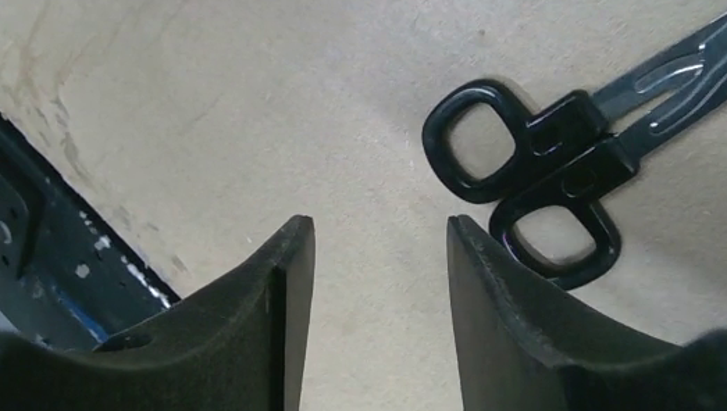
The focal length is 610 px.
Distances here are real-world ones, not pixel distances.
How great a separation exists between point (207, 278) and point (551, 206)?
6.15 inches

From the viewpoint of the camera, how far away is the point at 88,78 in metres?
0.25

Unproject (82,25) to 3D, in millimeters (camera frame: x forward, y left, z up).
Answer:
(238, 111, 71)

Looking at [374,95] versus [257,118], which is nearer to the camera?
[374,95]

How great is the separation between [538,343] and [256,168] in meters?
0.16

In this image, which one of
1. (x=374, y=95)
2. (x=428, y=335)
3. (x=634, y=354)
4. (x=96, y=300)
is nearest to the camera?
(x=634, y=354)

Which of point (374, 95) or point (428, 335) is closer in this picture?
point (374, 95)

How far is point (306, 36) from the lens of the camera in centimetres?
18.2

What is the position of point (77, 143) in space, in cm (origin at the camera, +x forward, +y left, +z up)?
(27.4, 12.8, 2.8)

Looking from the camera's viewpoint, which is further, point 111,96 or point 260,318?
point 111,96

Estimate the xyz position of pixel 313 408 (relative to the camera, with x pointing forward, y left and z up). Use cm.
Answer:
(25.9, 2.1, -8.4)

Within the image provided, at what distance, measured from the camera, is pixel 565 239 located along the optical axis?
0.16m

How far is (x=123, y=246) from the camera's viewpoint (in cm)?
28.8

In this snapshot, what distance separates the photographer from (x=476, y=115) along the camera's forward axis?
163 millimetres

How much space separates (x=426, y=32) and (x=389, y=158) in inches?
1.63

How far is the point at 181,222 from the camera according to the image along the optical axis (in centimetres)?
25.5

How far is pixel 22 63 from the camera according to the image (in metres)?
0.27

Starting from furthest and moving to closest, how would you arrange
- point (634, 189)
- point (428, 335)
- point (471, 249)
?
1. point (428, 335)
2. point (634, 189)
3. point (471, 249)

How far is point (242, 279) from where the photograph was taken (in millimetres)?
102

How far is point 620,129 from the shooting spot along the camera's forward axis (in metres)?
0.14

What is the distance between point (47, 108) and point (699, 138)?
263mm

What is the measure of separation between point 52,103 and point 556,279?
0.23m

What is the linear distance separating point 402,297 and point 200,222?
93 mm
